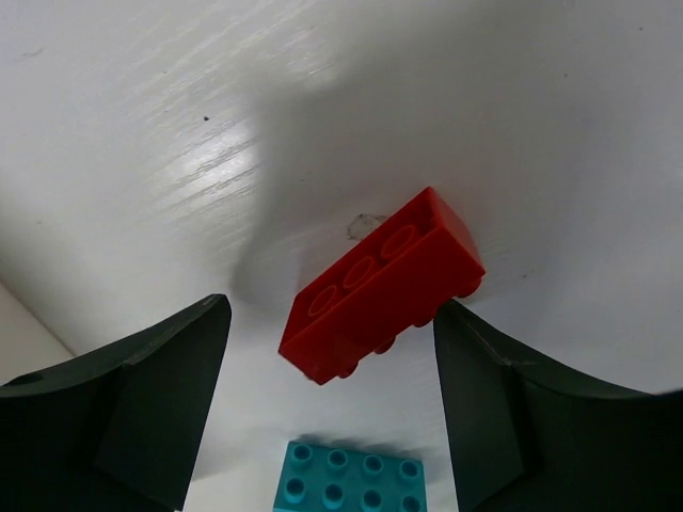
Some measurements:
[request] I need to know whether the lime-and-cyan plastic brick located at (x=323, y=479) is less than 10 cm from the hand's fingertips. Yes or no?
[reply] yes
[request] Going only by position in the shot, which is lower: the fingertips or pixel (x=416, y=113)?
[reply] The fingertips are lower in the shot.
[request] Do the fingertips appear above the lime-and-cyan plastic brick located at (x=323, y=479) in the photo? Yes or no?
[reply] Yes.
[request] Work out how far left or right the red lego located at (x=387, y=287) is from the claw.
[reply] My estimate is 0.7 in to the right.
